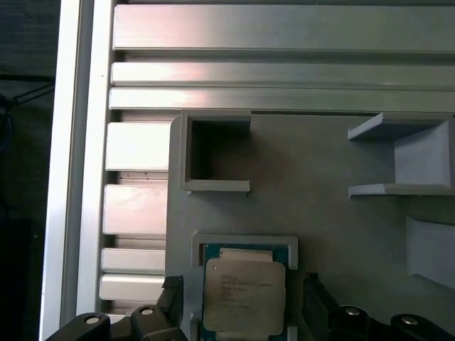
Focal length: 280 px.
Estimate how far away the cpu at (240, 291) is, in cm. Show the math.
Physical span ≈ 4.4 cm
Edges: (203, 291), (286, 292)
Span in the image = √((286 − 203)² + (292 − 291)²) = 83 px
Distance = focal length × physical span ÷ span in the image = 280 × 4.4 ÷ 83 = 14.8 cm
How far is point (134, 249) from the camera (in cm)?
17.5
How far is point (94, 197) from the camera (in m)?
0.178
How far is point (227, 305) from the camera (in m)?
0.148
